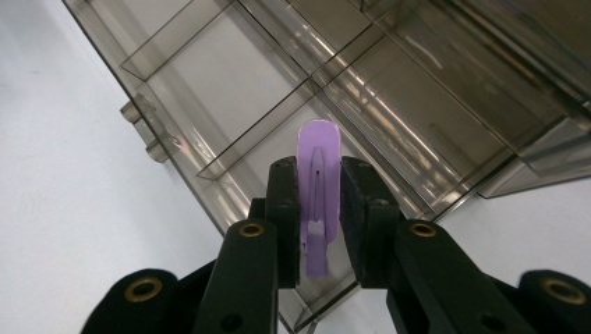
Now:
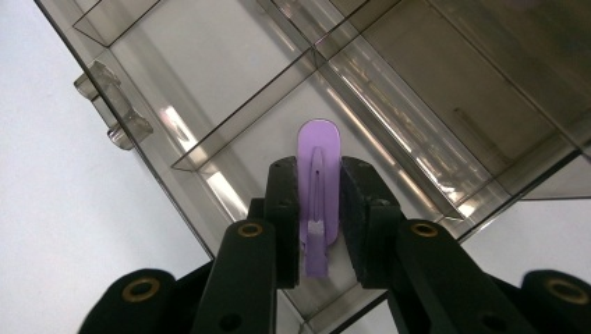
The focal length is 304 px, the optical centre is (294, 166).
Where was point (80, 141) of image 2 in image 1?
[120, 157]
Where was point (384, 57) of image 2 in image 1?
[370, 83]
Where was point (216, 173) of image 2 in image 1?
[233, 182]
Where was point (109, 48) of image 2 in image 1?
[146, 81]
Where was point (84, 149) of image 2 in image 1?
[124, 164]
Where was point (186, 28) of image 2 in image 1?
[208, 64]
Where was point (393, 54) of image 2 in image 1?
[378, 81]
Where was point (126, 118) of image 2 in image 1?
[161, 136]
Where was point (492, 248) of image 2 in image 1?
[467, 240]
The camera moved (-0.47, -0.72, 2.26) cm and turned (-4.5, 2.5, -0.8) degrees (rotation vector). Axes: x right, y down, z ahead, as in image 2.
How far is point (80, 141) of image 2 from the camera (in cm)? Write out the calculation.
Match in image 1: (120, 157)
Lens distortion: small
Corrected for the turn = (120, 157) rotated by (4.5, -2.5, 0.8) degrees = (101, 130)
Parallax in x = 101 - 80 = 21 px
Pixels from centre = 101 - 294 = -193 px
Depth = (focal length * move right - pixels from centre * move ahead) / parallax = (304 * (-0.47) - (-193) * 2.26) / 21 = (-142.88 - (-436.18)) / 21 = 293.3 / 21 = 14.0 cm
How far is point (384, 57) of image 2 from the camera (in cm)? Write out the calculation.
Match in image 1: (370, 83)
Lens distortion: small
Corrected for the turn = (370, 83) rotated by (4.5, -2.5, 0.8) degrees = (359, 59)
Parallax in x = 359 - 384 = -25 px
Pixels from centre = 359 - 294 = 65 px
Depth = (focal length * move right - pixels from centre * move ahead) / parallax = (304 * (-0.47) - 65 * 2.26) / (-25) = (-142.88 - 146.9) / (-25) = -289.78 / (-25) = 11.6 cm
